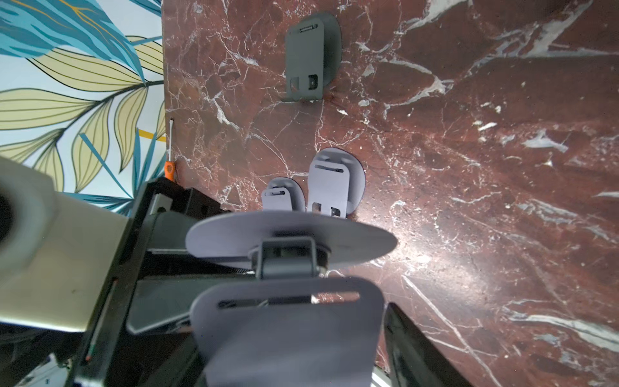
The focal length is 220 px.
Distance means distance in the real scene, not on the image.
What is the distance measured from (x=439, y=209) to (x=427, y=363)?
197 millimetres

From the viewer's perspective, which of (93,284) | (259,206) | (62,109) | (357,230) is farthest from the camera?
(62,109)

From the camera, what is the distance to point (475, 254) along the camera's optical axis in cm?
21.7

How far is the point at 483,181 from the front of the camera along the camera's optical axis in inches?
8.00

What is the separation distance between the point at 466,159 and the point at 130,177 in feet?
2.43

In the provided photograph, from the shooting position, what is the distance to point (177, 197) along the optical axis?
14.1 cm

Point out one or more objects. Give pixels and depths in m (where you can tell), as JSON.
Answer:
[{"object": "dark grey stand", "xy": [310, 60], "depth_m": 0.263}, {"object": "orange-handled screwdriver", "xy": [170, 161], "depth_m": 0.541}, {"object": "lavender phone stand", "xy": [291, 328]}, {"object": "red marble table", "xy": [485, 167], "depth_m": 0.201}]

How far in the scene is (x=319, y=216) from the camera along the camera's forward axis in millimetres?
64

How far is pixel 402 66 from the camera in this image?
22.5 cm

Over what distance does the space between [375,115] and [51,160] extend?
65.8 cm

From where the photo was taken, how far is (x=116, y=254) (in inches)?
4.35

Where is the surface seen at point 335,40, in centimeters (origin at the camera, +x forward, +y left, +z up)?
(25.8, -3.8, 16.6)

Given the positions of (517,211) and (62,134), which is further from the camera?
(62,134)

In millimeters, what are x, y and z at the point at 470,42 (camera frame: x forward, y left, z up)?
(192, -147, 122)

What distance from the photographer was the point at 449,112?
0.686 feet

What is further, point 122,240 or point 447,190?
point 447,190

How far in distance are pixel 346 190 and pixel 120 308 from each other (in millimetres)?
221

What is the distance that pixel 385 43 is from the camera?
23.0cm
